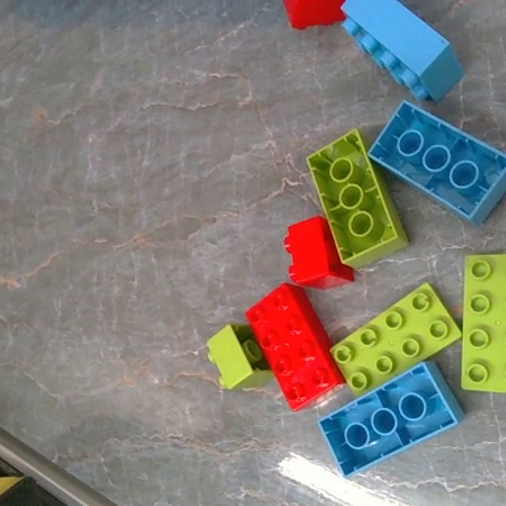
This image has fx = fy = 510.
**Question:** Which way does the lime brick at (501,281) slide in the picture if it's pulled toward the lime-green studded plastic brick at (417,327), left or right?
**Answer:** left

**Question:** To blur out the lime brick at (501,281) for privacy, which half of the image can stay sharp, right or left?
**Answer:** left

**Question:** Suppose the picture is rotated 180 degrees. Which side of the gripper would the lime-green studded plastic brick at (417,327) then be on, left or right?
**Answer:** left

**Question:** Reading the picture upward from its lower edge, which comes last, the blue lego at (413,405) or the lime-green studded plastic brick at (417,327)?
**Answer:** the lime-green studded plastic brick

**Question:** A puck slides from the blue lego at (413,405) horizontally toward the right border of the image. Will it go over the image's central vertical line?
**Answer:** no

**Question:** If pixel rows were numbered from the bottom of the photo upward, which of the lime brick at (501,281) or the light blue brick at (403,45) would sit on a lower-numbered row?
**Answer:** the lime brick

